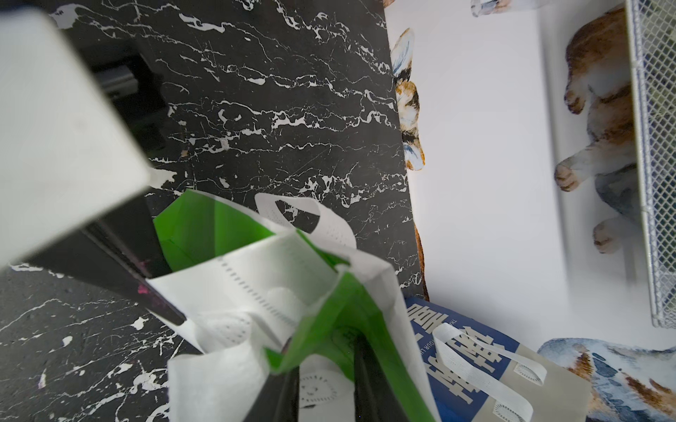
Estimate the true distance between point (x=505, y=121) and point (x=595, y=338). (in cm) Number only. 35.6
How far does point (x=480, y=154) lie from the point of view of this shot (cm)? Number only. 45.3
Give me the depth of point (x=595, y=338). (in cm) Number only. 37.3
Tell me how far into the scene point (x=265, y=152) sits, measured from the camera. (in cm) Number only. 33.1
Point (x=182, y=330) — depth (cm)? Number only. 11.5
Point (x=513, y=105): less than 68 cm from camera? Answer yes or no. yes
